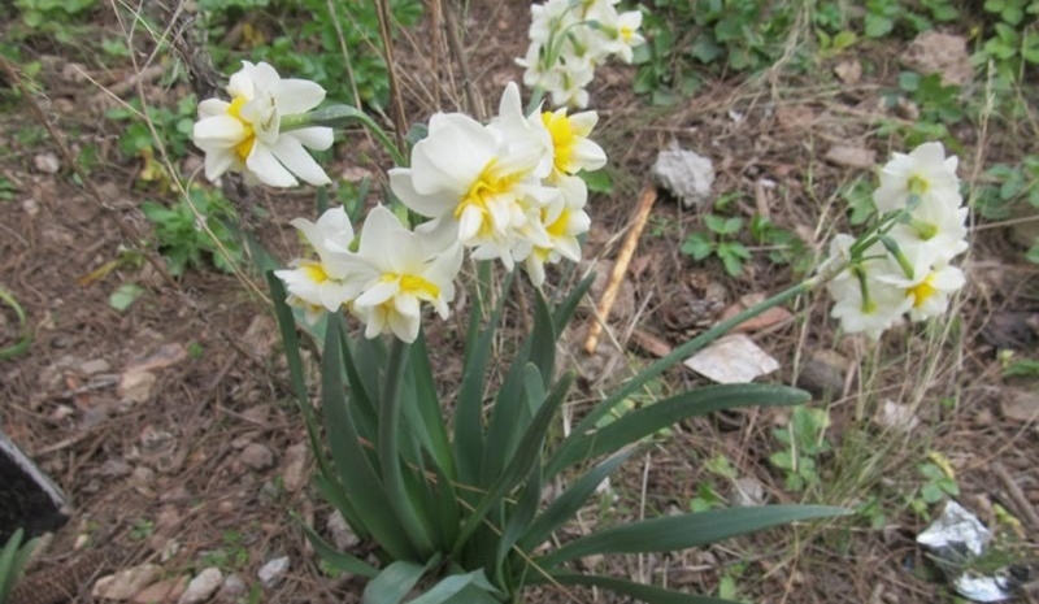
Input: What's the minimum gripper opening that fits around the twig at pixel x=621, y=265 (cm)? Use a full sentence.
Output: The estimated width of the twig at pixel x=621, y=265 is 0.8 centimeters.
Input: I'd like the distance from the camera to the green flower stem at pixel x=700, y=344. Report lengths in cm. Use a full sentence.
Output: Relative to the camera, the green flower stem at pixel x=700, y=344 sits at a depth of 51.2 centimeters.
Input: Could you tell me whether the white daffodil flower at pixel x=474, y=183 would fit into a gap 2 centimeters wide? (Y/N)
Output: N
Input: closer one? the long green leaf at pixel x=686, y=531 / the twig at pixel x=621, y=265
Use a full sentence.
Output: Between the long green leaf at pixel x=686, y=531 and the twig at pixel x=621, y=265, the lens is nearest to the long green leaf.
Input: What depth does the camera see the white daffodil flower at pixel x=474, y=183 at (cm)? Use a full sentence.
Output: The distance from the camera to the white daffodil flower at pixel x=474, y=183 is 38.6 centimeters.
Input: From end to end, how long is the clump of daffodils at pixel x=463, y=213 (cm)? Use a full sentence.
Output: Based on the photo, the length of the clump of daffodils at pixel x=463, y=213 is estimated at 12.0 centimeters.
